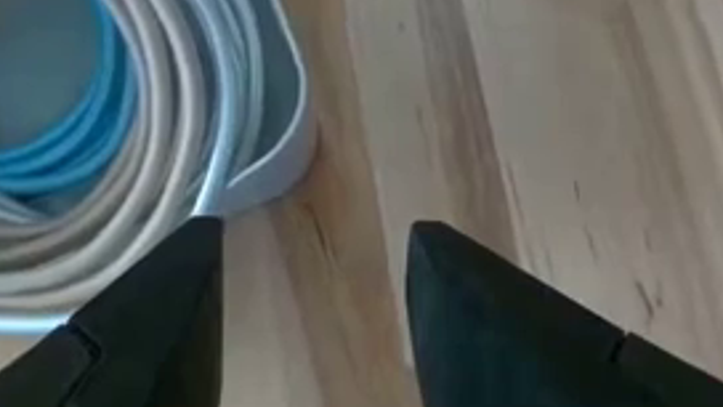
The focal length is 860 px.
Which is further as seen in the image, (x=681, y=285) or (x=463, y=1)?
(x=463, y=1)

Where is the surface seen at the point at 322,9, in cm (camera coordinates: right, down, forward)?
(-1.6, -7.6, 33.2)

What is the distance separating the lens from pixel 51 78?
0.335 metres

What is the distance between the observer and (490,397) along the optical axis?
83mm

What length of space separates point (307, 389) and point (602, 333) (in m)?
0.245

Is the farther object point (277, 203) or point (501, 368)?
point (277, 203)

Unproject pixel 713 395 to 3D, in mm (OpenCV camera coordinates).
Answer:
(26, 14, 69)

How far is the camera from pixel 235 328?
32.0 centimetres

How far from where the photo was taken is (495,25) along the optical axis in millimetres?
325

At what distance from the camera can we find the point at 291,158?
0.269 m

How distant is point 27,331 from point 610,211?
199 millimetres

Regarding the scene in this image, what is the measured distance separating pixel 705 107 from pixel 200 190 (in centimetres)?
17.8

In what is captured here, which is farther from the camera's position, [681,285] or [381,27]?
[381,27]

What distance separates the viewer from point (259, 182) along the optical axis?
26.9 cm

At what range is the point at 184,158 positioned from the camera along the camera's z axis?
10.02 inches

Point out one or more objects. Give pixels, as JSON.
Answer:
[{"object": "grey bin", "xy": [277, 97]}]

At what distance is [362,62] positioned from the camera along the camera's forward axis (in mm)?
329
